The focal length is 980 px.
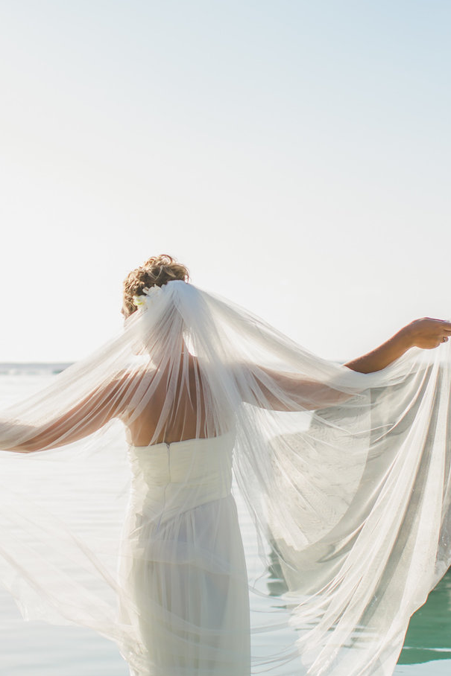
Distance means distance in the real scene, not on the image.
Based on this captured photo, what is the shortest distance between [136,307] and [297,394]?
2.62 feet

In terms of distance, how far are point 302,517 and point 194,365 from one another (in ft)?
2.94

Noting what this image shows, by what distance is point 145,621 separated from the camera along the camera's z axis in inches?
156

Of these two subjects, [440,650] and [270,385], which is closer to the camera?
[270,385]

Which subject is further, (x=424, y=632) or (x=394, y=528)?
(x=424, y=632)

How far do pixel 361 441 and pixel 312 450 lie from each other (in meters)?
0.26

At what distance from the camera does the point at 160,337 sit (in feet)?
13.3

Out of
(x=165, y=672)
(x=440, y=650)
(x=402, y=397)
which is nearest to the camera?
(x=165, y=672)

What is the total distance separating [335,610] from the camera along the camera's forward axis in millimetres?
4350

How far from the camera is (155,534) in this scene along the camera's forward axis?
3.96 m

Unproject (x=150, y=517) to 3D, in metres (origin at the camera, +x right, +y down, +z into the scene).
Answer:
(-0.30, 0.73, 3.98)

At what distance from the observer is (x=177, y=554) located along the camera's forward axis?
393 cm

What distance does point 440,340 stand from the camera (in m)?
4.37

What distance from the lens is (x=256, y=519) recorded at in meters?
4.26

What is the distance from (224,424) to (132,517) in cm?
54

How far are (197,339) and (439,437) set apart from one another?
139cm

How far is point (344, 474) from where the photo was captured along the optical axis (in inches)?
179

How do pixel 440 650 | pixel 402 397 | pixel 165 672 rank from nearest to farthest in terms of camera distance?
pixel 165 672
pixel 402 397
pixel 440 650

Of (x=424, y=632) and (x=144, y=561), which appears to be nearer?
(x=144, y=561)

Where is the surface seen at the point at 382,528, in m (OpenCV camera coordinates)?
(0.72, 0.87, 4.50)

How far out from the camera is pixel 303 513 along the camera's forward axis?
437cm

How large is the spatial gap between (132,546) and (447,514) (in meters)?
1.47

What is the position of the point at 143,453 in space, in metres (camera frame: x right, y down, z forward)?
(-0.34, 0.48, 4.00)
